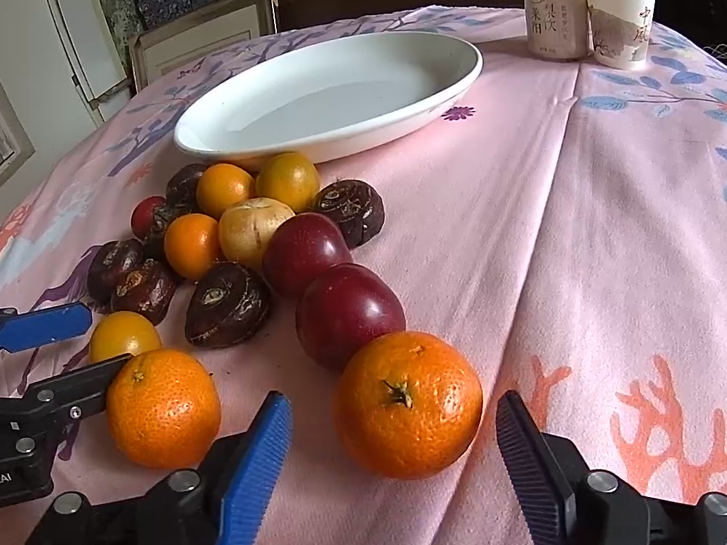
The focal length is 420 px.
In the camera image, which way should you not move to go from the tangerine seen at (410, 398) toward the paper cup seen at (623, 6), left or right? left
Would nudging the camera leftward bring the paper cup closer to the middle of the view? no
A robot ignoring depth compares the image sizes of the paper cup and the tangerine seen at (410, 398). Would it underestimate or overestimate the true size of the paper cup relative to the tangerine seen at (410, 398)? underestimate
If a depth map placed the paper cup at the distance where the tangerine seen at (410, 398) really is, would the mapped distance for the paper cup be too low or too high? too low
